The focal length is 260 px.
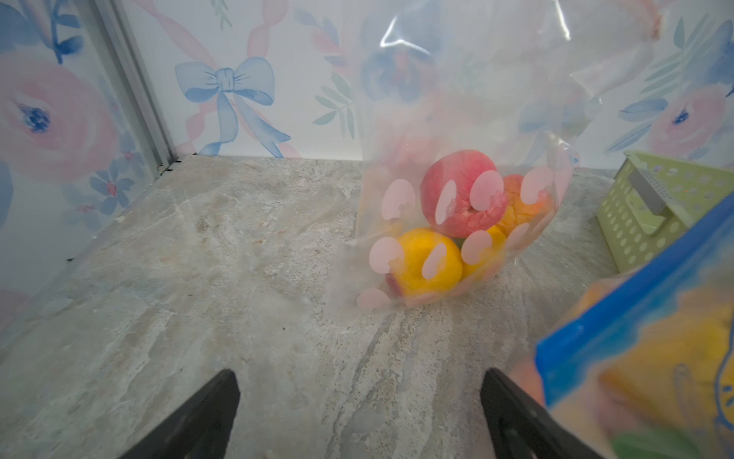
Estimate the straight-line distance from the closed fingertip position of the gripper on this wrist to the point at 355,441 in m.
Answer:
0.087

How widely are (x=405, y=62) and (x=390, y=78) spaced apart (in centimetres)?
3.0

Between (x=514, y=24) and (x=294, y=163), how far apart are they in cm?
38.3

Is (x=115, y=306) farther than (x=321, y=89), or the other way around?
(x=321, y=89)

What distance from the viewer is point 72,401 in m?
0.158

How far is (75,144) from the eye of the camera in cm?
30.4

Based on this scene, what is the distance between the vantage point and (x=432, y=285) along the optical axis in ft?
0.593

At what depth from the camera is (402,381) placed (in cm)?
17.9

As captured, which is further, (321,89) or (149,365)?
(321,89)

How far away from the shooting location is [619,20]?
387mm

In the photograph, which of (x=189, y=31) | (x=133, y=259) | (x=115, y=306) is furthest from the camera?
(x=189, y=31)

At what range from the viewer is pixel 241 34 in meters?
0.363

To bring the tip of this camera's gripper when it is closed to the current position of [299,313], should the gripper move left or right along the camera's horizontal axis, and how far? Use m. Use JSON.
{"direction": "left", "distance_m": 0.052}

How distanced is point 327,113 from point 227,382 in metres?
0.414

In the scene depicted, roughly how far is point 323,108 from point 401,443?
422 millimetres

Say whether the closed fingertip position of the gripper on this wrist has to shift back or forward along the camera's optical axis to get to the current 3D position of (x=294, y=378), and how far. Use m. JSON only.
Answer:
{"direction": "forward", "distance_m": 0.081}

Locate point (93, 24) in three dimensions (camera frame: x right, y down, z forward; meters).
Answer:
(-0.333, -0.243, 0.318)

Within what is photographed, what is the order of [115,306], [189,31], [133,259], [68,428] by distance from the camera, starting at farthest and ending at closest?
[189,31] > [133,259] > [115,306] > [68,428]

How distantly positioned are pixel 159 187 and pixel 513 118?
22.31 inches

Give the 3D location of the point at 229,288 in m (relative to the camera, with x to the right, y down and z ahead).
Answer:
(-0.116, 0.045, 0.226)

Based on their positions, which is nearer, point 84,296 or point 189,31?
point 84,296

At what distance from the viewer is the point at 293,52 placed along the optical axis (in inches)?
14.96

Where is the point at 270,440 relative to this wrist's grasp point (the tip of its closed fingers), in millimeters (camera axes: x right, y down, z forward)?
(-53, 63, 54)

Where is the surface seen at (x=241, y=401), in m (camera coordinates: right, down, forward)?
(-0.077, 0.100, 0.163)

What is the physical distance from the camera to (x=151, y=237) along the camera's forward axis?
268mm

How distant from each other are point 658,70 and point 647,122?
8.7 cm

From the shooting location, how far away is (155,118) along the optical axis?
1.320 feet
